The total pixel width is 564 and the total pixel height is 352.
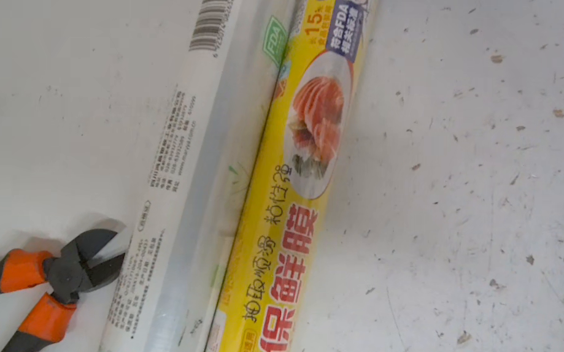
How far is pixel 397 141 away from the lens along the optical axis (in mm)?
236

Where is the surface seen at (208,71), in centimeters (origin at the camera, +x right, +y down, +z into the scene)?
(-3.3, -4.4, 19.3)

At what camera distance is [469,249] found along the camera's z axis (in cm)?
22.4

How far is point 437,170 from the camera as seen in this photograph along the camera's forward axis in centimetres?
23.3

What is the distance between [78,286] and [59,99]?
0.103m

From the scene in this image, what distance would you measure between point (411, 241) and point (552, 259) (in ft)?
0.254

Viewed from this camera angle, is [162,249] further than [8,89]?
No

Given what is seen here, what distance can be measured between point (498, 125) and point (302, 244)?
0.442 ft

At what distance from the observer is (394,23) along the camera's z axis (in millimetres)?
249

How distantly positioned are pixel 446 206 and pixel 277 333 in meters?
0.116

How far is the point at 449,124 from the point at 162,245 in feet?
0.554

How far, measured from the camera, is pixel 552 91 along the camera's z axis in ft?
0.787

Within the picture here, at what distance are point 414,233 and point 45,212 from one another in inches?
8.15

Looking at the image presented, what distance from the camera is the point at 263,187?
0.195 m

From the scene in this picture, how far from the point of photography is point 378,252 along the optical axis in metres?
0.225

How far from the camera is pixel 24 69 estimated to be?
0.809 feet

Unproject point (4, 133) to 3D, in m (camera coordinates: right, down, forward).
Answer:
(-0.159, -0.022, 0.240)

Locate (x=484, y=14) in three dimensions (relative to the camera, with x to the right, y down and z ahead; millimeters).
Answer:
(119, -88, 249)

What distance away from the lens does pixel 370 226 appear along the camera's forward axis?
0.228 metres

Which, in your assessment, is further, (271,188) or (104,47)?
(104,47)

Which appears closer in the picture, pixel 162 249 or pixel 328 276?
pixel 162 249
